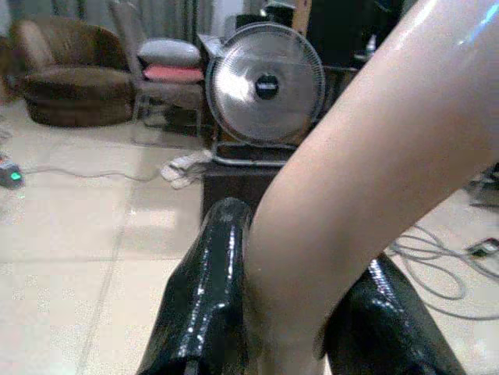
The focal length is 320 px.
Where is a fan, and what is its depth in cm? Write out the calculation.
Pixel: (266, 82)
Endpoints: (207, 94), (323, 94)
Size in pixels = 323 - 207 = 116 px
True size ≈ 42.7 cm
Distance from the camera = focal length × true size / size in pixels = 320 × 42.7 / 116 = 117.8 cm
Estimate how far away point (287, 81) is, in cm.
113.6
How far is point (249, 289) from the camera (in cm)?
6.4
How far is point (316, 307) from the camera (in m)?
0.061
